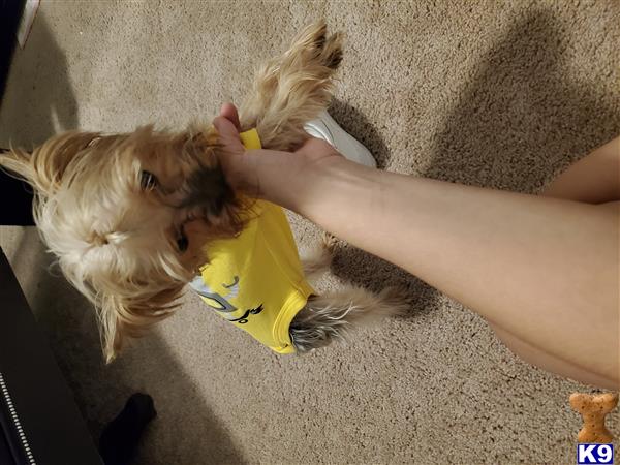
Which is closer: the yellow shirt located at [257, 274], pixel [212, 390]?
yellow shirt located at [257, 274]
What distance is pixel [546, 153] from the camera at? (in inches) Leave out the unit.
28
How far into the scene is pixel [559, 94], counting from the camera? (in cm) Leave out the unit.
71
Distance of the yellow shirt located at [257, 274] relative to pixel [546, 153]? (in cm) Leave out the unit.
31
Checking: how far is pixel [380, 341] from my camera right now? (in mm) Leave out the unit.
833
